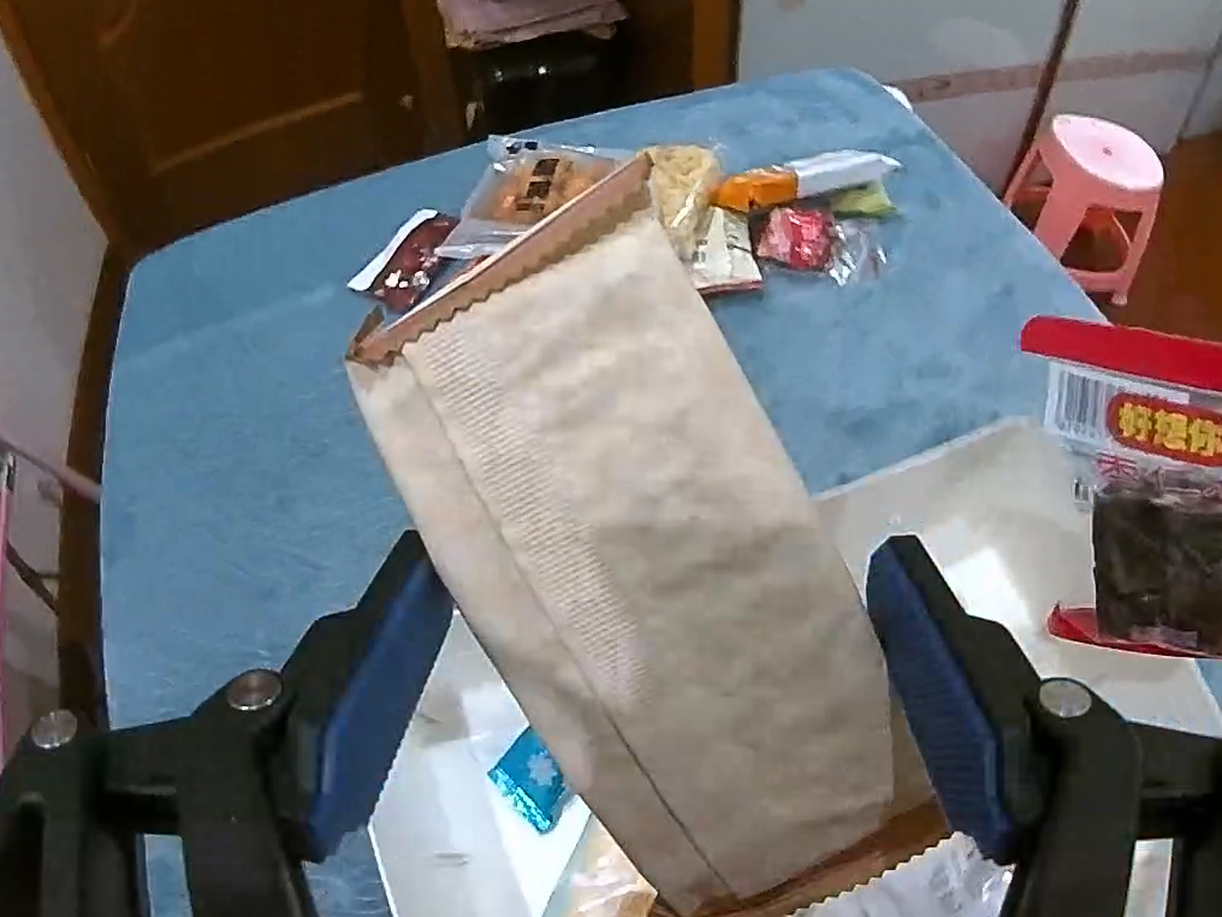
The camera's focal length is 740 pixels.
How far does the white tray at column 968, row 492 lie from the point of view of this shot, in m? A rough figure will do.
~0.33 metres.
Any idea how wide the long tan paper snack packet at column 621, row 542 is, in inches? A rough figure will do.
~2 inches.
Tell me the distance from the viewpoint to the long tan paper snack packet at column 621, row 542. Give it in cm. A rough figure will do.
~10 centimetres.
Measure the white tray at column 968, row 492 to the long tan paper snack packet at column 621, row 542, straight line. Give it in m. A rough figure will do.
~0.29 metres.
